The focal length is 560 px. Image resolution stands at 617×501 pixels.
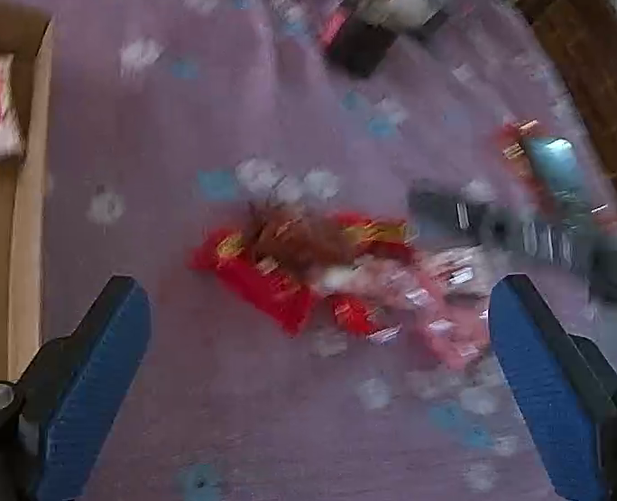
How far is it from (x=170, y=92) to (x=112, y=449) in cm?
22.0

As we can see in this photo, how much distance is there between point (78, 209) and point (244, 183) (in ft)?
0.35

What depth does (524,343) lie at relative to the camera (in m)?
0.10

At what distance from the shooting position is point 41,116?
23.6 centimetres

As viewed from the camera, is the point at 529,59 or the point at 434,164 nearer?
the point at 434,164

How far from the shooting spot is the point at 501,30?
2.237 ft

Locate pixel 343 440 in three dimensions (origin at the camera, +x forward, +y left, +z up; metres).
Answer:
(0.281, -0.017, -0.101)

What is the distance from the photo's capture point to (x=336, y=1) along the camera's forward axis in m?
0.50

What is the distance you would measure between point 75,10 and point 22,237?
187mm

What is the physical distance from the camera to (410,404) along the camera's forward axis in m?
0.32

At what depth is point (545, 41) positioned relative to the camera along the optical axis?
4.319 ft

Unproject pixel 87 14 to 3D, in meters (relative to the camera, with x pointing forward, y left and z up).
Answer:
(0.328, 0.150, 0.152)

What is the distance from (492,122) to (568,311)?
0.690 feet

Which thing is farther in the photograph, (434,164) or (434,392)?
(434,164)

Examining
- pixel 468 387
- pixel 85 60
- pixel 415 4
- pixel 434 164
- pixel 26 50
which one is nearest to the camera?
pixel 26 50

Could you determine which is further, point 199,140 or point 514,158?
point 514,158

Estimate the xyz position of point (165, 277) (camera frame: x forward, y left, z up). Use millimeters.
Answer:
(275, 71, -15)

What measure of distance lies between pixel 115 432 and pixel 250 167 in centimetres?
18.4

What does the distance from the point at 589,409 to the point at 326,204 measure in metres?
0.29

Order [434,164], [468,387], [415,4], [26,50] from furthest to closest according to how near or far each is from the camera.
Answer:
[415,4], [434,164], [468,387], [26,50]

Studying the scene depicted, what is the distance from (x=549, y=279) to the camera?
17.58 inches

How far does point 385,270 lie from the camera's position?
0.35 meters

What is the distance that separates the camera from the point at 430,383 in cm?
33.2
